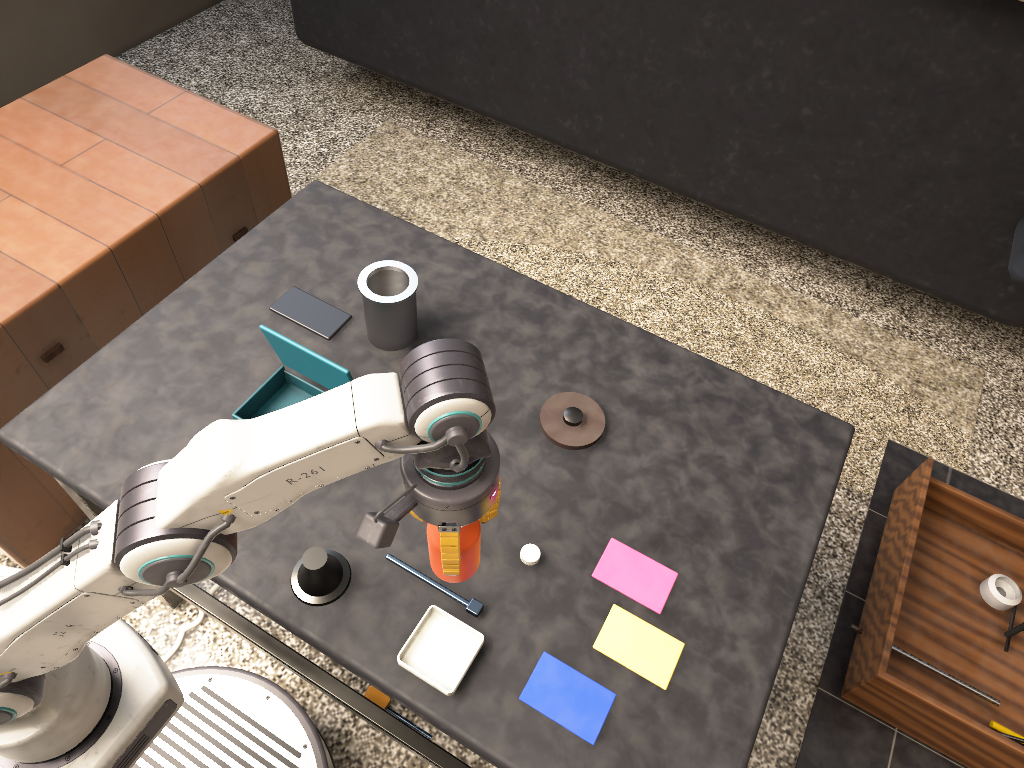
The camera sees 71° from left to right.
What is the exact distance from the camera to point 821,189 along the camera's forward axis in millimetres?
2360

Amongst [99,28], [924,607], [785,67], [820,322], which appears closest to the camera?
[924,607]

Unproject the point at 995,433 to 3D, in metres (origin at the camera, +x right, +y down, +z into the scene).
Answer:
(1.620, 0.166, 2.405)

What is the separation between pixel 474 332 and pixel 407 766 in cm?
103.6

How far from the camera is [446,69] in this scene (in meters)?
2.79

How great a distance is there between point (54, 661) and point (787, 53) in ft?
7.48

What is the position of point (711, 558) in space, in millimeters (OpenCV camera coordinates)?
(328, 287, 1180)

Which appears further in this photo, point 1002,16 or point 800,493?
point 1002,16

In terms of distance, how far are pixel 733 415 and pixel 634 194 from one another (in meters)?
1.88

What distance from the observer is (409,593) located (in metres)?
1.10

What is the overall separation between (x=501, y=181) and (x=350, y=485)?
2.08m

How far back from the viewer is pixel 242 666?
177.6 centimetres

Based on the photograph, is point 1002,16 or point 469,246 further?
point 469,246

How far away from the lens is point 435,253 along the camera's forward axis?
1.56 m

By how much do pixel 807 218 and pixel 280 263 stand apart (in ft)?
5.90

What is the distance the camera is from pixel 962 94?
6.480 ft

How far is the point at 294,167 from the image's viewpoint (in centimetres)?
295.8

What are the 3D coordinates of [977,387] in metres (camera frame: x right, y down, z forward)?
(1.633, 0.012, 2.518)

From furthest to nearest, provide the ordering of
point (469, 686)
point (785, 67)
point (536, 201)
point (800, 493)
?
point (536, 201) > point (785, 67) > point (800, 493) > point (469, 686)

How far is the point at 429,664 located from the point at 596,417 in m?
0.52

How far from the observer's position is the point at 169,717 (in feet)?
3.04

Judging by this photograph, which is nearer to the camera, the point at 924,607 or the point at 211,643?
the point at 211,643

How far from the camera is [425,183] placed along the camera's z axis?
2.96m
